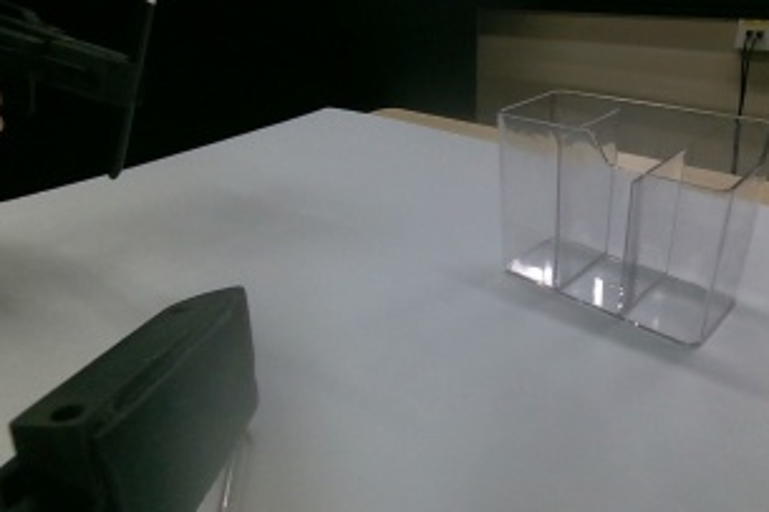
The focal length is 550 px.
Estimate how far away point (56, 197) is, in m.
0.494
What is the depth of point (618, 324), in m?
0.295
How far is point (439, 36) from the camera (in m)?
1.296
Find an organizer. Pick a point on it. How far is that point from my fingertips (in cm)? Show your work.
Where the fingertips would meet: at (511, 300), depth ~ 11.2 cm
Organizer: at (634, 175), depth ~ 25.4 cm
Ahead = object depth - fingertip depth = 25.4 - 11.2 = 14.2 cm
Right of the fingertips ~ 6.8 cm
Down from the fingertips ~ -5.0 cm
Total distance = sqrt(ahead**2 + right**2 + down**2) = sqrt(14.2**2 + 6.8**2 + (-5.0)**2) = 16.5 cm
